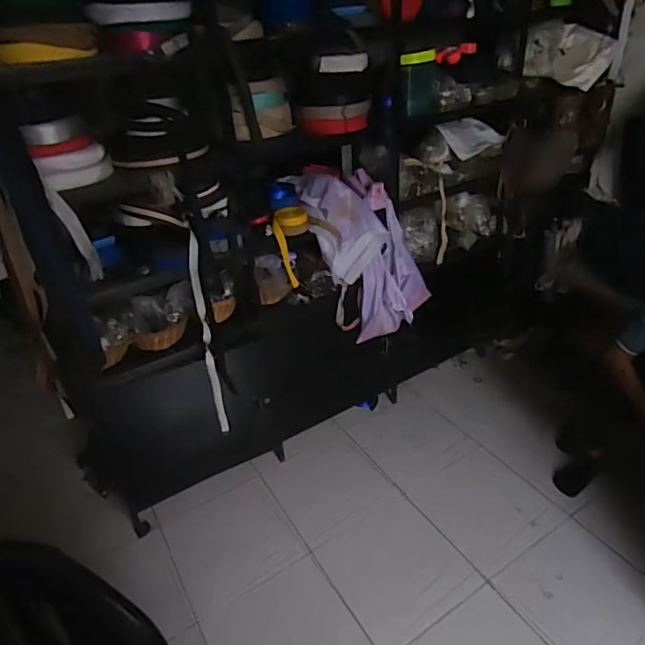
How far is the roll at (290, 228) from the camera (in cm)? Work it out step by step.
Endpoints: (293, 206), (293, 289)
Physical size ≈ 26.6 cm
Size in pixels = 289 − 206 = 83 px
Focal length ≈ 490 px
Depth = focal length × physical size / size in pixels = 490 × 26.6 / 83 = 157.0 cm
